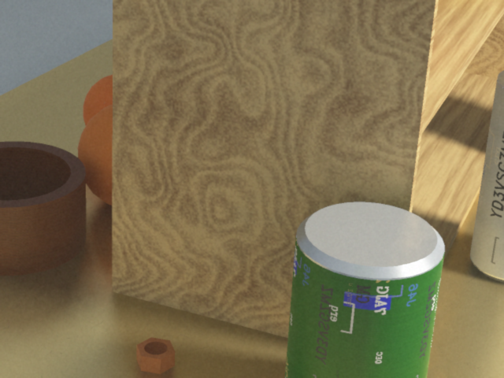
Operator: is the camera less than 36 centimetres away from the nut at <155, 355>
Robot: No.
Operator: Tell me the distance from the camera to pixel <143, 257>. Use centimetres.
Robot: 74.1 centimetres.
Operator: Which is closest to the camera between pixel <100, 55> and pixel <128, 127>?
Robot: Pixel <128, 127>.
Operator: camera to pixel <103, 184> distance pls
Use centimetres.
Robot: 82.4 centimetres.
Operator: What is the distance between the camera and pixel <420, 190> (centimetres)?
Robot: 89.2 centimetres.
Operator: For pixel <207, 183> and pixel <457, 105>, whose distance to the camera is larger?
Robot: Pixel <457, 105>.
Operator: Measure how far pixel <420, 190> and the nut at <155, 355> are from each other. Use centimetres.
Robot: 28.6 centimetres.
